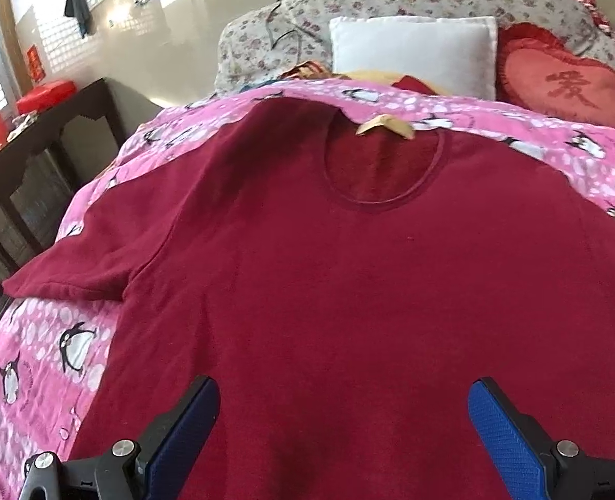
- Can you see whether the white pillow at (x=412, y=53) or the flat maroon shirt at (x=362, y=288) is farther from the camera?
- The white pillow is more distant.
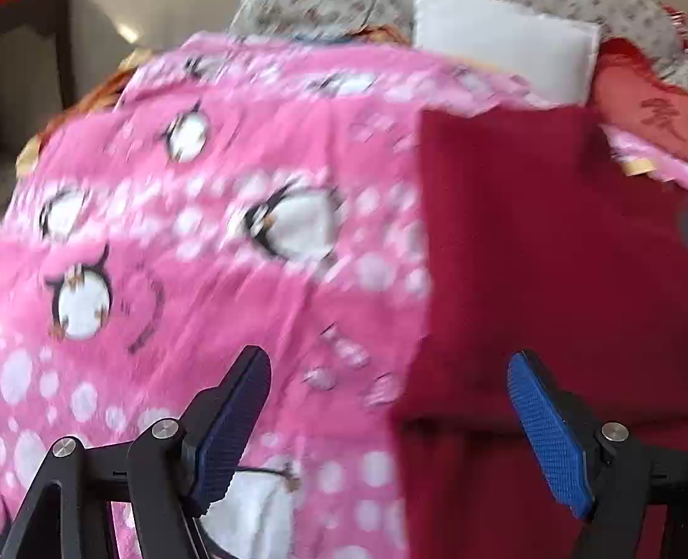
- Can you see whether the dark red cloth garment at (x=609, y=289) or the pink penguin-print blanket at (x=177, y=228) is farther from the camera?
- The pink penguin-print blanket is more distant.
